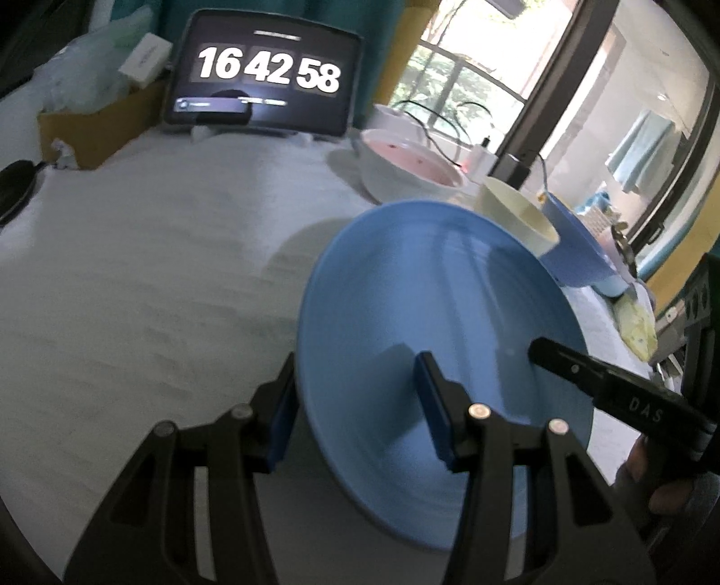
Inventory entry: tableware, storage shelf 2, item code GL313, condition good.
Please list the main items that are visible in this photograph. The photograph shows a blue plate, a screen displaying the time, several bowls, a cardboard box, a plastic bag, a white-covered table and black gripper parts.
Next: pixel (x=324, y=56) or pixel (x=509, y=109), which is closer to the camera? Pixel (x=324, y=56) is the nearer one.
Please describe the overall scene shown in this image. A large blue plate is held upright by black gripper parts above a table covered with a white cloth. A screen showing a digital clock stands at the back beside a cardboard box, and several bowls are arranged along the side near a window. Part of a hand is visible at the right edge.
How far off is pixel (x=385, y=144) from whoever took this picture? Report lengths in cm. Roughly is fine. The depth is 29 cm.
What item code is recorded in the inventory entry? The recorded item code is GL313.
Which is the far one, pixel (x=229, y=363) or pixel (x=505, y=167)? That's pixel (x=505, y=167).
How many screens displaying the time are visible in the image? There is one screen displaying the time.
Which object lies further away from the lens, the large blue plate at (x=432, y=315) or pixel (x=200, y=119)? Pixel (x=200, y=119), it's more distant.
